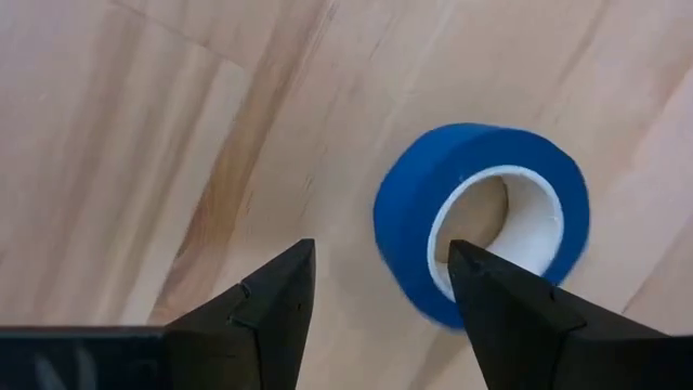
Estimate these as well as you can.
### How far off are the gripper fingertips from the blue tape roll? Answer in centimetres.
4.0

